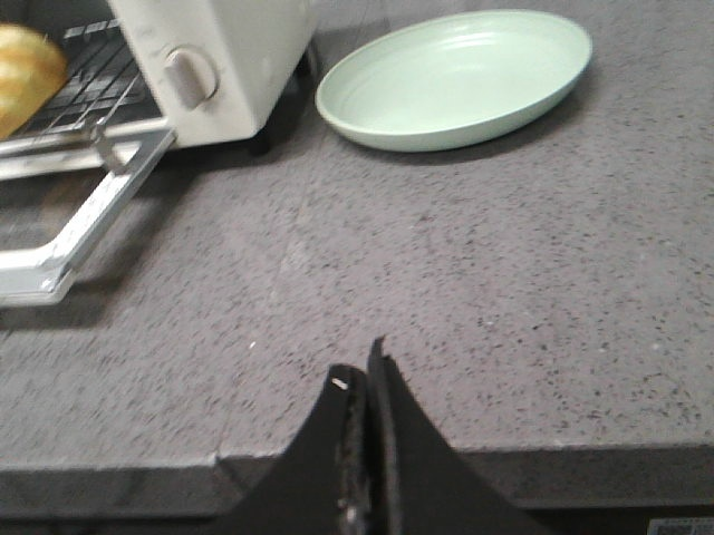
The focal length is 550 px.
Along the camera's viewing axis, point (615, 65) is 404 mm out.
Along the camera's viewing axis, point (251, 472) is 233 mm out.
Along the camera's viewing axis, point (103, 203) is 340 mm out.
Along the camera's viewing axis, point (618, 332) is 228 mm out.
